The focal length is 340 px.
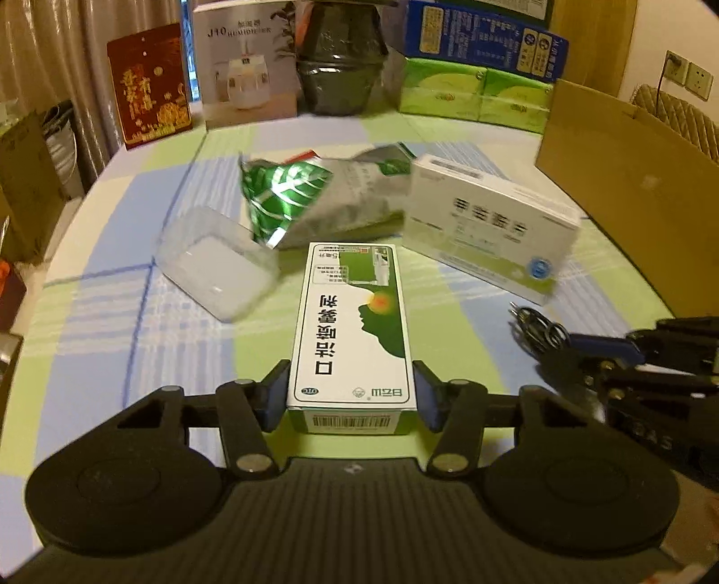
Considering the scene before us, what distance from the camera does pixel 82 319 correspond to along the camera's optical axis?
7.46 inches

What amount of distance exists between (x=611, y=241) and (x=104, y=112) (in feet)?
5.303

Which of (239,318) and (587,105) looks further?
(587,105)

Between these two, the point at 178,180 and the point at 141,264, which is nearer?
the point at 141,264

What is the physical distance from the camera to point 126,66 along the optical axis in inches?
11.04

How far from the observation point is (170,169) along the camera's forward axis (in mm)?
330

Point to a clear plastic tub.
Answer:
(216,273)

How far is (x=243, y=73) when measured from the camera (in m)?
0.358

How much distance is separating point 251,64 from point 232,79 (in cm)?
3.3

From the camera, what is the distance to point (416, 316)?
21.0 centimetres

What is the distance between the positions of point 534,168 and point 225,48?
1.403ft

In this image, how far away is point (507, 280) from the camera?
0.224m

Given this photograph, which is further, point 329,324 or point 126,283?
point 126,283

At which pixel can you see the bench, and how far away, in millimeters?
[112, 313], 196 millimeters

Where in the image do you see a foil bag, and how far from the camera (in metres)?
(313, 197), 0.214 metres

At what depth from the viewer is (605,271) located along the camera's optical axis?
0.250m

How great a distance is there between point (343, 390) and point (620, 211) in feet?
1.086

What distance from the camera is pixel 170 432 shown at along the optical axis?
67 mm

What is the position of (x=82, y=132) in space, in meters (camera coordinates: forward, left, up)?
(0.931, 1.108, 0.631)

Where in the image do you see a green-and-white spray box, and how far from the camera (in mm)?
(352,324), 159 mm

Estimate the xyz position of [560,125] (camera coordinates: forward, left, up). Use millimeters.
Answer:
(311, -247, 192)
